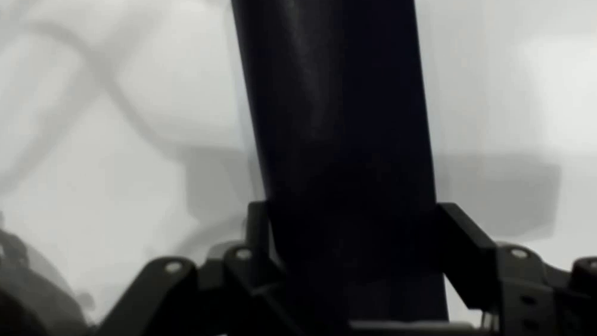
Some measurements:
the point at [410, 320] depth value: 6.0 in
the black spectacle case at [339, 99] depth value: 5.4 in
